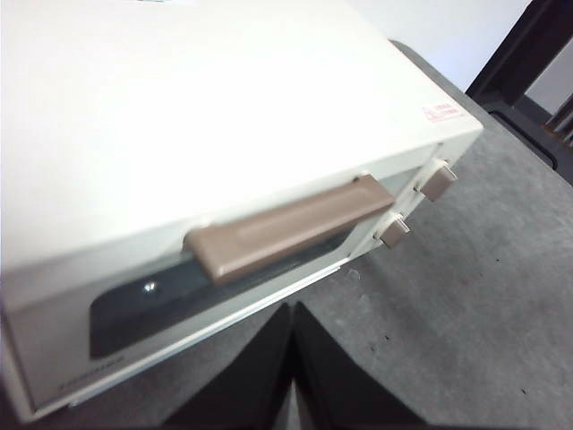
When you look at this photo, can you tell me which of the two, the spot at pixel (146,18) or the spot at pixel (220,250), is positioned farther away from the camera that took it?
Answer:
The spot at pixel (146,18)
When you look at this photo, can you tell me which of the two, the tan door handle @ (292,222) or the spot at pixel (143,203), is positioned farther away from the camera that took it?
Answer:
The tan door handle @ (292,222)
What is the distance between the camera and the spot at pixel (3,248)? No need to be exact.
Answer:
Roughly 0.14 meters
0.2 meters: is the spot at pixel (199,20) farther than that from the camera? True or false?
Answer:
True
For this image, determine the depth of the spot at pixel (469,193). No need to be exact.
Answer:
Roughly 0.67 meters
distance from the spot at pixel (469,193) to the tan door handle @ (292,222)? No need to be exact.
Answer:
Roughly 0.54 meters
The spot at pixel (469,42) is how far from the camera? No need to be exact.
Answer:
Roughly 1.28 meters
